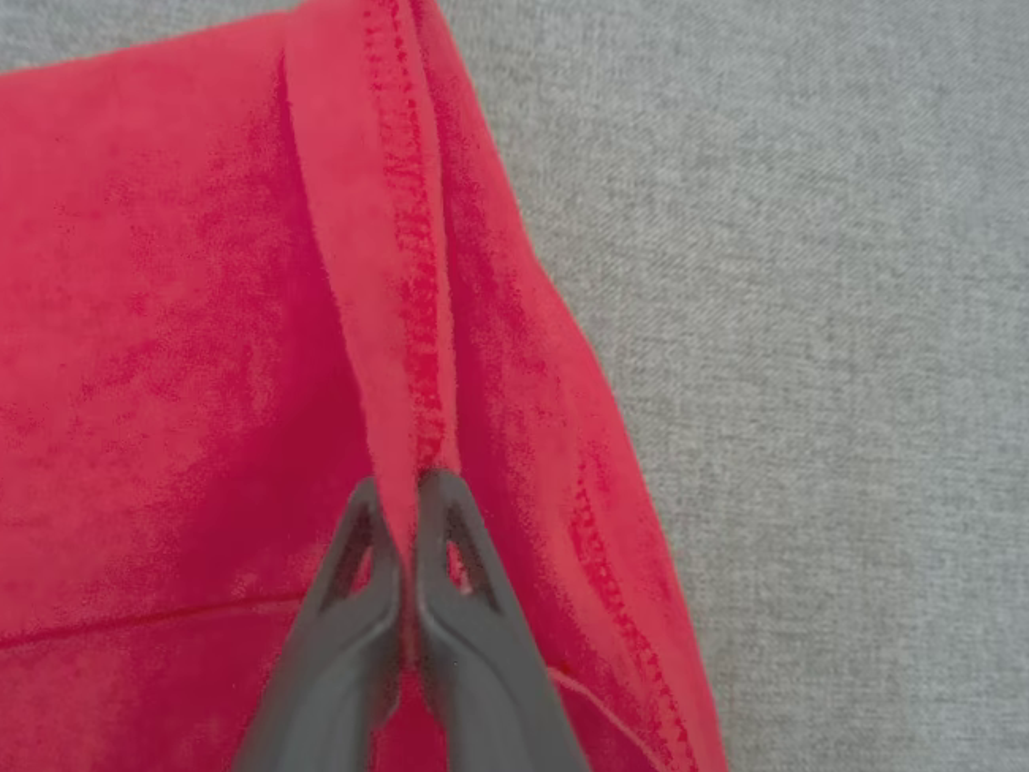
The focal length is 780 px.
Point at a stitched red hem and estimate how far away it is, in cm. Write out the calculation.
Location: (402, 209)
Edge pixels: (325, 267), (445, 249)
Apparent size = √((445 − 325)² + (267 − 249)²) = 121 px
Physical size ≈ 1.8 cm
Distance from the camera = focal length × physical size ÷ apparent size = 780 × 1.8 ÷ 121 = 11.6 cm
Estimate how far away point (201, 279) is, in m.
0.12
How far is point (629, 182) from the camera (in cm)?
13.8
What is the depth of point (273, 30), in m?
0.13
